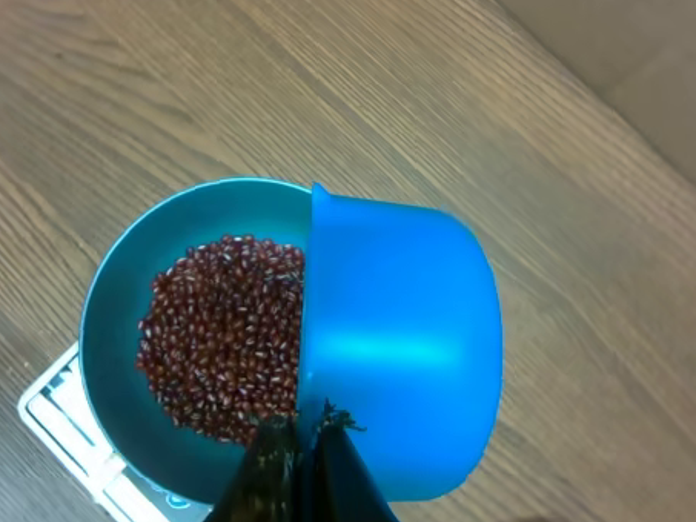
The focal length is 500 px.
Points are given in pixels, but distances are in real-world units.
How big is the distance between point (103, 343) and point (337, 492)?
0.757ft

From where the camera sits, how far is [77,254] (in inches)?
13.31

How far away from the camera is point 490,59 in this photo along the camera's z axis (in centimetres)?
41.8

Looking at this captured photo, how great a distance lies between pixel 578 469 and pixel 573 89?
30.1 centimetres

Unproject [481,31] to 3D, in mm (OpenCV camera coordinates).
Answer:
(111, -192, 421)

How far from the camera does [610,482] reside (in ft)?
1.240

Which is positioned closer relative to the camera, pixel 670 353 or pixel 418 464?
pixel 418 464

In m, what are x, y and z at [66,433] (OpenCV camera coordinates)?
(-0.180, 0.111, 0.305)

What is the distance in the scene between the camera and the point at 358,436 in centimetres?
9.5

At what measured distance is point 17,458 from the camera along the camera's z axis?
1.024 ft

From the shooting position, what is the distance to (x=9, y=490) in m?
0.308

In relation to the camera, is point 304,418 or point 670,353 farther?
point 670,353

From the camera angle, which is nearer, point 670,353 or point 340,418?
point 340,418

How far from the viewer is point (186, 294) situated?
0.297m

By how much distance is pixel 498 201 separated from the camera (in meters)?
0.398

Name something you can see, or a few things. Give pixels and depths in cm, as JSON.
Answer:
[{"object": "small blue scoop", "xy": [403, 340], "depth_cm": 9.7}]

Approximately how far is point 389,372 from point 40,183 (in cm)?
34.3

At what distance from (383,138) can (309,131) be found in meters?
0.058
